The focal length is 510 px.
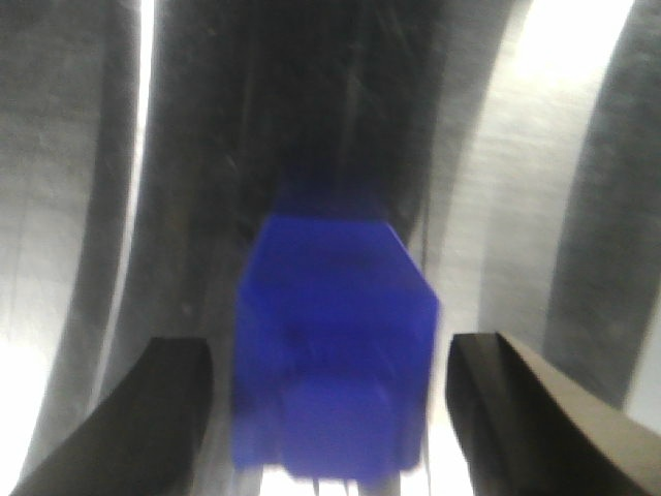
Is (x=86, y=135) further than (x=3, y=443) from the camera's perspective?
No

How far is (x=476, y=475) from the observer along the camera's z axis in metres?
0.090

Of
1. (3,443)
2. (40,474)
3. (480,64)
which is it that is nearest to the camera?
(40,474)

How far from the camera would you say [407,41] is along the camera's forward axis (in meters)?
0.165

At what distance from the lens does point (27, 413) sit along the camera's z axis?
18.6 centimetres

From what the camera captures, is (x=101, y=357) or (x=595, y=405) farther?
(x=101, y=357)

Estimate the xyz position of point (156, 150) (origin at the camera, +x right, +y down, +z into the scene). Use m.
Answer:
(-0.057, -0.027, 0.168)

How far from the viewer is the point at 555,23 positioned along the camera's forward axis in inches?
6.55

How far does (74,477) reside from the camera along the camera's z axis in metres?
0.069

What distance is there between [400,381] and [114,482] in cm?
5.8

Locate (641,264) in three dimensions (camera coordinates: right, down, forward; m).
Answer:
(0.111, 0.011, 0.184)

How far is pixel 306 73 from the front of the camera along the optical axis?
166 mm

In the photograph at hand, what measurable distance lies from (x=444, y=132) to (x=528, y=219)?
43 millimetres

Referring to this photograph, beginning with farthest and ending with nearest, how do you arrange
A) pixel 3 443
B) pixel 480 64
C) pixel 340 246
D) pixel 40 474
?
pixel 3 443, pixel 480 64, pixel 340 246, pixel 40 474

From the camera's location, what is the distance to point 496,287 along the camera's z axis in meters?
0.184

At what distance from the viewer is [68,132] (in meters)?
0.166

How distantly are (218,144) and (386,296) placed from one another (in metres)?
0.087

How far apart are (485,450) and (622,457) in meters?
0.023

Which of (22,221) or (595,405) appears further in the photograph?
(22,221)

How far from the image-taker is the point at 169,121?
0.546 feet

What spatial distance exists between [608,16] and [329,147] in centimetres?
10.0

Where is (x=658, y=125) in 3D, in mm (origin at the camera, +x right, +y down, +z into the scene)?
(111, -36, 174)

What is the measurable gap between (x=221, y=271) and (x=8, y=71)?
0.091 metres
